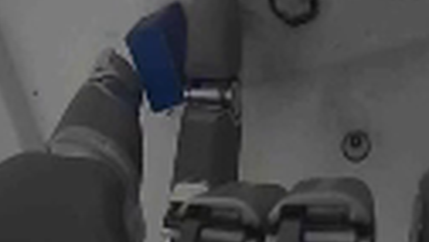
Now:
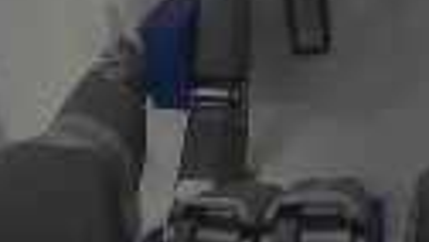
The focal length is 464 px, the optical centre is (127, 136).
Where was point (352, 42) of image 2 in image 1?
out of view
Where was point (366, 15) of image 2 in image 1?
out of view
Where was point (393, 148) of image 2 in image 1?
out of view
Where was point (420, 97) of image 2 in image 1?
out of view
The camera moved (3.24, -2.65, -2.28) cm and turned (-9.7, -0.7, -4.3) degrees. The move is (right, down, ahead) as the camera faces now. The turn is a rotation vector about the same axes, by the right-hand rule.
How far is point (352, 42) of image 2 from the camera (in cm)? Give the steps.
Match in image 1: out of view, so can't triangulate
Depth ~ 12.3 cm
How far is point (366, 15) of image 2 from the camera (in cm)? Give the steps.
Match in image 1: out of view, so can't triangulate
Depth ~ 11.7 cm
